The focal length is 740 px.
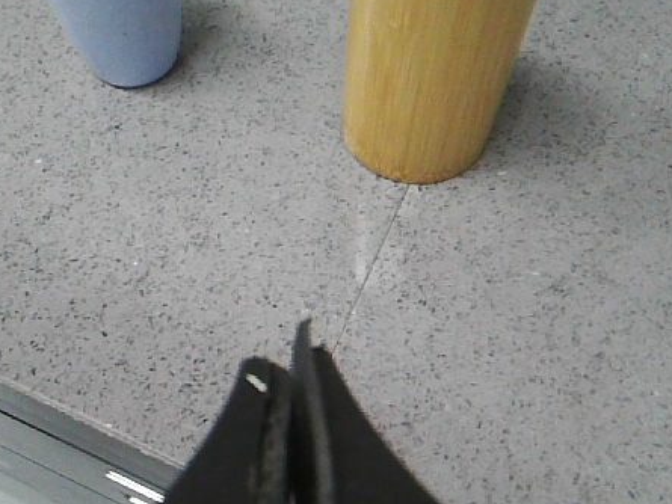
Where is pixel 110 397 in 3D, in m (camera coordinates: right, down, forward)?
(-0.100, 0.065, 0.329)

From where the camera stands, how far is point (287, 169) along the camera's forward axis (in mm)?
398

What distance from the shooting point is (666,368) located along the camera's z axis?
34.7 centimetres

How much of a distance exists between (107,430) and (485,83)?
22.7 cm

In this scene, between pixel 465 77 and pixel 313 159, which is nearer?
pixel 465 77

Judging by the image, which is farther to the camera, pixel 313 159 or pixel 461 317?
pixel 313 159

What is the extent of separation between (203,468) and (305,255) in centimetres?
28.9

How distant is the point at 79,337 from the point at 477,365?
183 millimetres

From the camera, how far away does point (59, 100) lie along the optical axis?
419 mm

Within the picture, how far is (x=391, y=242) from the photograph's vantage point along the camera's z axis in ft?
1.23

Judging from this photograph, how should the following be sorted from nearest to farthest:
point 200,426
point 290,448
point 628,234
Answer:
point 290,448 → point 200,426 → point 628,234

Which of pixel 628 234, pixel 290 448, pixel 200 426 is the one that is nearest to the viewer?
pixel 290 448

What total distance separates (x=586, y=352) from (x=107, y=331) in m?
0.22

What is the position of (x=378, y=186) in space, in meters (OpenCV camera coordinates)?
(0.022, -0.035, 0.394)

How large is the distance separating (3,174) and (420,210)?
0.22m

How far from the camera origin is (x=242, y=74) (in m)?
0.43

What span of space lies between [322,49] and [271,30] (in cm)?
3.6

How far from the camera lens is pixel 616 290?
1.205 feet

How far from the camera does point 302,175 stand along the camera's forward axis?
15.59 inches

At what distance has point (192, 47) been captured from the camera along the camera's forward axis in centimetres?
44.4

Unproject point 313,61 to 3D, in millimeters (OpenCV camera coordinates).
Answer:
(-13, -114, 440)

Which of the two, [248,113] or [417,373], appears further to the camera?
[248,113]

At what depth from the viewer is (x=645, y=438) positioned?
331mm
